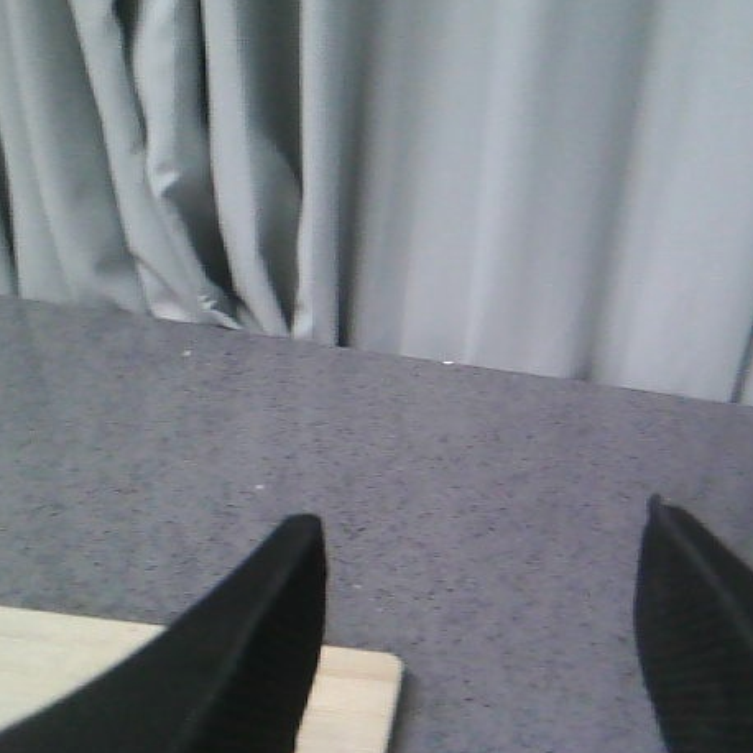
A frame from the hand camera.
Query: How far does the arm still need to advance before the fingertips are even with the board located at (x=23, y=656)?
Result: around 21.5 cm
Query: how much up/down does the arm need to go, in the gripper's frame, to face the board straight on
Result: 20.3 cm down
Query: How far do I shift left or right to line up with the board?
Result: 22.1 cm to the left
